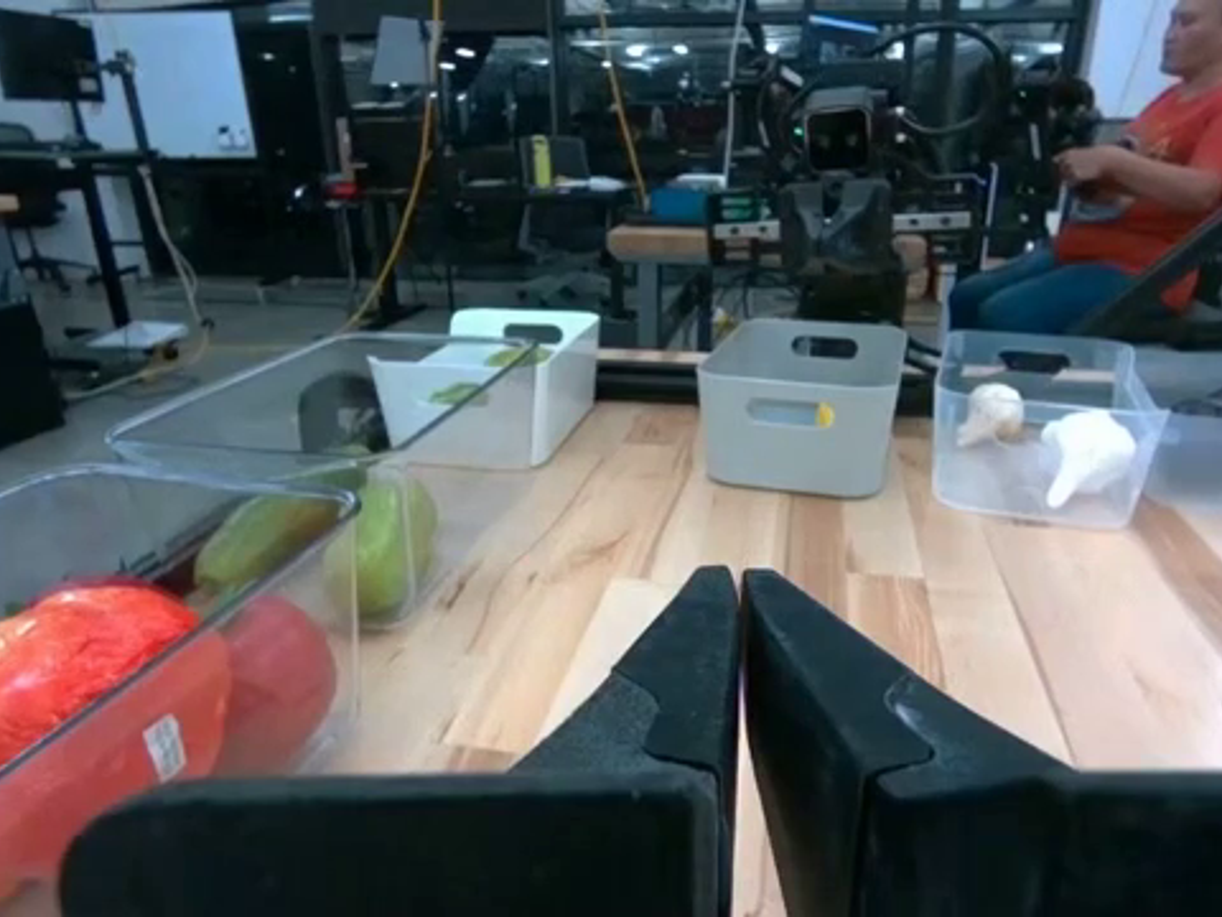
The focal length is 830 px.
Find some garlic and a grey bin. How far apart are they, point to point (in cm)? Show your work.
Garlic: pixel (1095, 444), depth ~ 50.4 cm
Grey bin: pixel (823, 444), depth ~ 53.6 cm
Gap across the image ~ 16.2 cm
Depth gap = 53.6 - 50.4 = 3.2 cm
Total distance = sqrt(gap across the image**2 + depth gap**2) = sqrt(16.2**2 + 3.2**2) = 16.5 cm
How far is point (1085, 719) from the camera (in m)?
0.358
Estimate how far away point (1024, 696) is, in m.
0.373
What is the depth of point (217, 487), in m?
0.344
